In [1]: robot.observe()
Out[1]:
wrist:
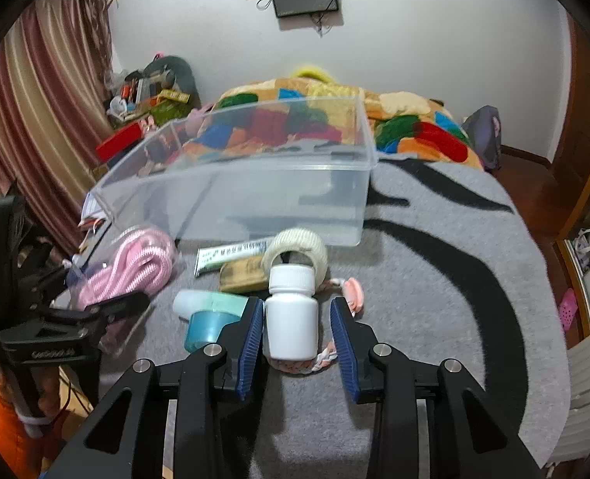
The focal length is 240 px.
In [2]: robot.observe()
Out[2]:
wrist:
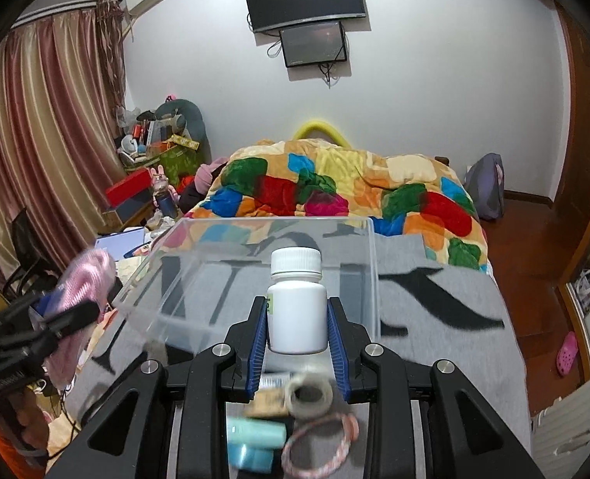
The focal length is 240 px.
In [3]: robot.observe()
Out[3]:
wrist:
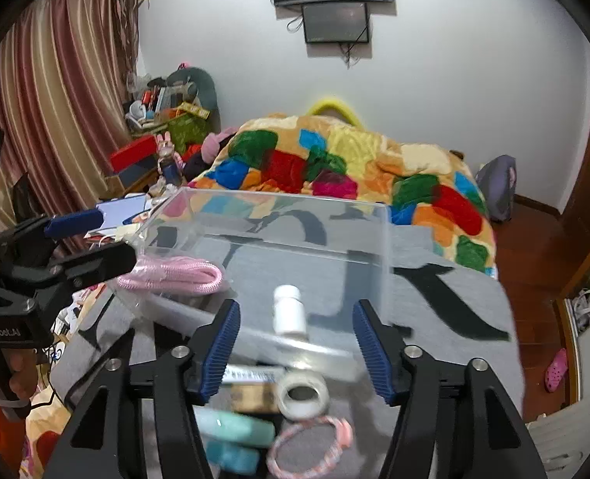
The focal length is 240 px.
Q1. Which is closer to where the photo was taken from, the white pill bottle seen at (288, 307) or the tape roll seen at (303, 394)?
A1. the tape roll

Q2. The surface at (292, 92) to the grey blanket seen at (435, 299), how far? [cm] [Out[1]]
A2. roughly 79.6 cm

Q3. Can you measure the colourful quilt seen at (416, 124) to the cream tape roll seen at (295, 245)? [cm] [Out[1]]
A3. roughly 62.4 cm

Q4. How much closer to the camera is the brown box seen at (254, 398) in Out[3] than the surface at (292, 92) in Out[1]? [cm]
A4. 55.0 cm

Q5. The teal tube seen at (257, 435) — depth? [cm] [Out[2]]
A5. roughly 14.1 cm

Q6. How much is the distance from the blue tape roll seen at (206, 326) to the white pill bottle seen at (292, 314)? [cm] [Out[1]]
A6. roughly 4.3 cm

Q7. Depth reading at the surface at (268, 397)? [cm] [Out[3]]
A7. roughly 15.8 cm

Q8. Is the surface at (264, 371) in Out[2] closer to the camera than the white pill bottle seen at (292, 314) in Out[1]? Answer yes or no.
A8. no

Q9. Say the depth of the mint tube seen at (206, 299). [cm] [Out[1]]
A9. roughly 14.6 cm

